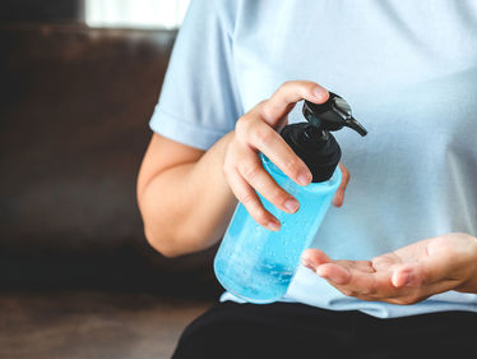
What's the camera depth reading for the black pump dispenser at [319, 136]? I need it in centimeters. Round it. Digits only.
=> 71
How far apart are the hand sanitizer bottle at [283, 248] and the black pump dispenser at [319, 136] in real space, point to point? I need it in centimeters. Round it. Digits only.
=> 12
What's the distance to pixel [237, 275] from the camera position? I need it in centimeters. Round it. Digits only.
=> 78
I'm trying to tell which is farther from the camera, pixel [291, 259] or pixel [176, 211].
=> pixel [176, 211]
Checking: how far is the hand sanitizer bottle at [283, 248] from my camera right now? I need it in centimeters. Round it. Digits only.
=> 77
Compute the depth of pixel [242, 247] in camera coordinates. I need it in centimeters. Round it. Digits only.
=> 77
